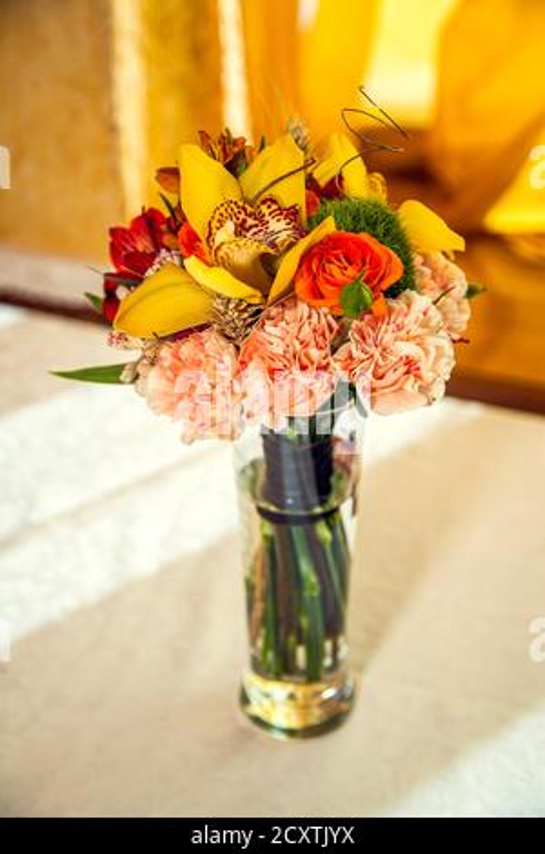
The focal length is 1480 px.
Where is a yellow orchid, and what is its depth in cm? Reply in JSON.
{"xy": [229, 240], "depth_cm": 72.6}
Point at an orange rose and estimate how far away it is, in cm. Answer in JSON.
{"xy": [346, 269], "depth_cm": 70.4}
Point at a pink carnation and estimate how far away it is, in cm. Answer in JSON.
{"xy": [287, 362], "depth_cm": 71.7}
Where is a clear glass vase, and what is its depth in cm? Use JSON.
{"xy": [297, 569], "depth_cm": 84.2}
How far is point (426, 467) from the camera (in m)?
1.169
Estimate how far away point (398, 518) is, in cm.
109.4
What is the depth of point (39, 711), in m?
0.912
